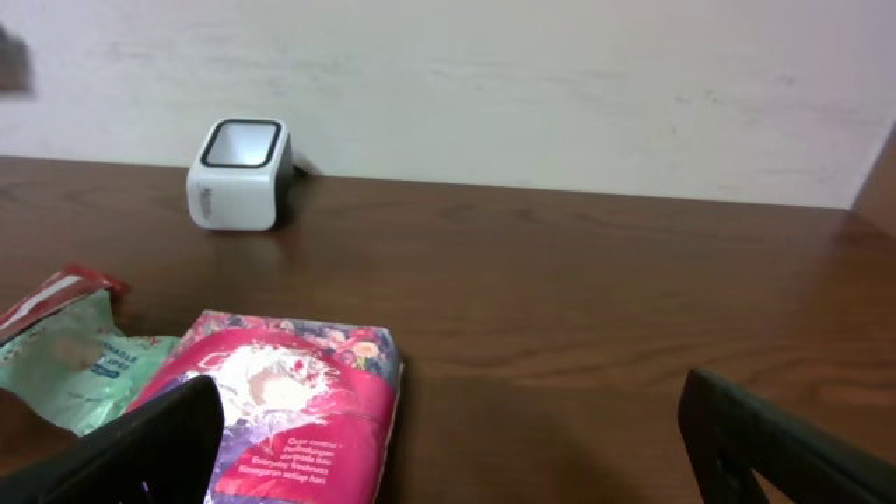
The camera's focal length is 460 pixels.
(1) Suppose someone at the camera is told the purple-pink pack is rightward of the teal packet at pixel <76, 368>. Were they told the truth?
[A] yes [B] no
Solution: [A] yes
(2) Which piece, right or left, would the purple-pink pack land in if the picture were sliced top to bottom at a point between the teal packet at pixel <76, 368> and the purple-pink pack?
[A] right [B] left
Solution: [A] right
